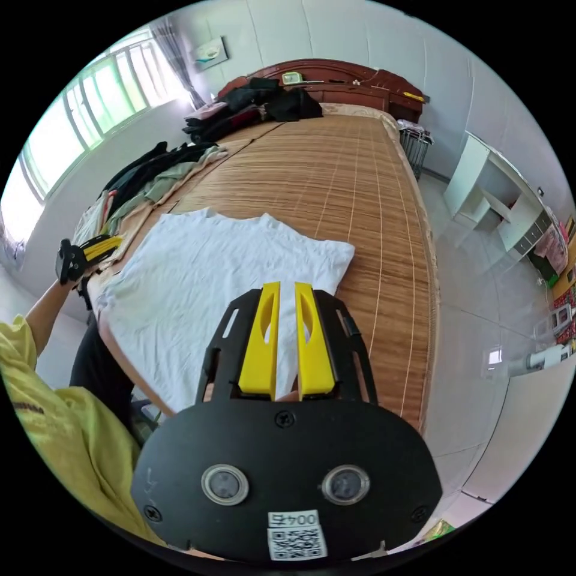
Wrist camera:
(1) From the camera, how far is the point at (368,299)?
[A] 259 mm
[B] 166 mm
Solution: [A]
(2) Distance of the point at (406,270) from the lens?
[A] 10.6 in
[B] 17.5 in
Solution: [A]
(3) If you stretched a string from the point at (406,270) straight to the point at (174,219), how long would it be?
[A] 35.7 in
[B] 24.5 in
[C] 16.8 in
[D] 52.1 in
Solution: [B]
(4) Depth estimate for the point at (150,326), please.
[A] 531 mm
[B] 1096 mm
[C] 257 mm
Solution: [C]
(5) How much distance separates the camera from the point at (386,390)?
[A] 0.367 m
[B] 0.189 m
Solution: [B]
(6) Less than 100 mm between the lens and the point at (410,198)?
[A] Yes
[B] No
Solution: [B]
